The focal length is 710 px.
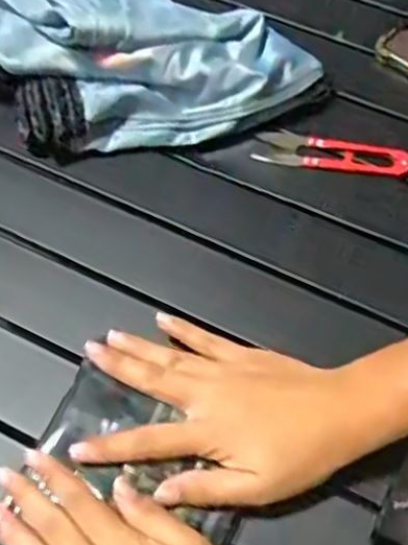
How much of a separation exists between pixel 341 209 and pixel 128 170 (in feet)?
0.524

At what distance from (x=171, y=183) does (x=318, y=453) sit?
0.242 metres

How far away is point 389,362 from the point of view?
0.386m

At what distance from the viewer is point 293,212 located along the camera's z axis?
0.516m

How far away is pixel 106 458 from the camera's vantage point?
39.4 cm

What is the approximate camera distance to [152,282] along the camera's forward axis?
1.594 ft

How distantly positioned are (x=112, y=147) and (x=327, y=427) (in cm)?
26.9

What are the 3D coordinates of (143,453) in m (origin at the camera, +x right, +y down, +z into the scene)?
(-0.034, 0.101, 0.392)

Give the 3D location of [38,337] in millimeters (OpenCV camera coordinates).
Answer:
(-108, 43, 465)

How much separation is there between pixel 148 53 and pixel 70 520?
33.2 centimetres

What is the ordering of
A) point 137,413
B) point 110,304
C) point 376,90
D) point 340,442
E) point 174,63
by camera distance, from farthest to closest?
point 376,90
point 174,63
point 110,304
point 137,413
point 340,442

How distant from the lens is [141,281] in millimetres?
486

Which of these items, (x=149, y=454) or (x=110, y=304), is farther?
(x=110, y=304)

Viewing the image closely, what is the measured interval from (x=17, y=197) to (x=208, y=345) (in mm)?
191

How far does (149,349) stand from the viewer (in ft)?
1.426

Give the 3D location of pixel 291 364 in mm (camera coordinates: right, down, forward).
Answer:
(52, 55, 416)

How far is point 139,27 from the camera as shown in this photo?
527mm

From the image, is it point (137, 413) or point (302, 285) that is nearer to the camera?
point (137, 413)

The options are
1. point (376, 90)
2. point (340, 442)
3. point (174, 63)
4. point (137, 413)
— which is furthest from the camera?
point (376, 90)

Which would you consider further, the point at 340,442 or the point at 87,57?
the point at 87,57

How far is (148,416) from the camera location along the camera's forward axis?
42.0 cm

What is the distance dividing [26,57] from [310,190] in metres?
0.233

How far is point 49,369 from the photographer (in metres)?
0.449
